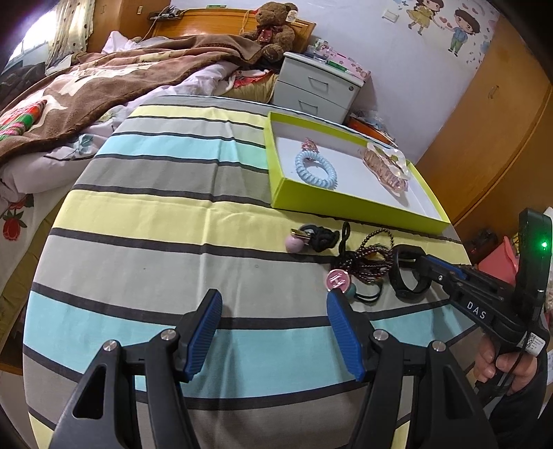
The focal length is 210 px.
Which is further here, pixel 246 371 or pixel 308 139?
pixel 308 139

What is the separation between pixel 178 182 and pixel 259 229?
0.087 m

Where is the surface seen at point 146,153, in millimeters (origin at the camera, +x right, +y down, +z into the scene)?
(-137, -90, 186)

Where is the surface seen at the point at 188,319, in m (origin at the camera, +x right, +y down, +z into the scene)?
(-0.039, 0.038, 0.088)

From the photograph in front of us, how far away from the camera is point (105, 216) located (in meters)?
0.134

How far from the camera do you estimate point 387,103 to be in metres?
1.047

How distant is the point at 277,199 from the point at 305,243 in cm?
4.6

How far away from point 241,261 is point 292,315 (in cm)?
5.3

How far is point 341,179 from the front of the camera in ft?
0.823

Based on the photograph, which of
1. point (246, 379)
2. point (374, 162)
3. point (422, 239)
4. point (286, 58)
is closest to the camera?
point (246, 379)

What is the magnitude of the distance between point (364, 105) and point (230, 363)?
152.9 cm

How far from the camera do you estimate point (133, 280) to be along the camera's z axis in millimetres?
118

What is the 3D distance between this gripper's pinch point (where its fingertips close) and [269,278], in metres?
0.020

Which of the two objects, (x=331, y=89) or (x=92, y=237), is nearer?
(x=92, y=237)

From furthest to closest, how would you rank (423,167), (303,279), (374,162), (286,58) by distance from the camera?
(423,167)
(286,58)
(374,162)
(303,279)

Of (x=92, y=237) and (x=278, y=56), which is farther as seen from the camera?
(x=278, y=56)

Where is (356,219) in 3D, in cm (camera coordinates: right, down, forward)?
(8.7, -1.9, 21.2)

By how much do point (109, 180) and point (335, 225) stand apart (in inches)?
8.93

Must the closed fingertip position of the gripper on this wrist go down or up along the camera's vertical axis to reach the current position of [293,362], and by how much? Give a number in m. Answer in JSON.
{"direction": "down", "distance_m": 0.045}

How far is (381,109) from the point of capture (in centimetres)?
109.9

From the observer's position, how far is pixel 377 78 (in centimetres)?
95.7

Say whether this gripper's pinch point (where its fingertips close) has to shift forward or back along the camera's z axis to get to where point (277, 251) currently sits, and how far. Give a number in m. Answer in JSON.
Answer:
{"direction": "forward", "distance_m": 0.034}

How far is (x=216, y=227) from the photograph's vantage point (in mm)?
161

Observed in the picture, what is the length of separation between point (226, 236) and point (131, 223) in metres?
0.078

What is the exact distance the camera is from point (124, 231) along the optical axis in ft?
0.439

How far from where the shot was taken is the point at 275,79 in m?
0.866

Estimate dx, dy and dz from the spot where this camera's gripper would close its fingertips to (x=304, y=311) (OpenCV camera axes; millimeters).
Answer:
(22, 17, 11)
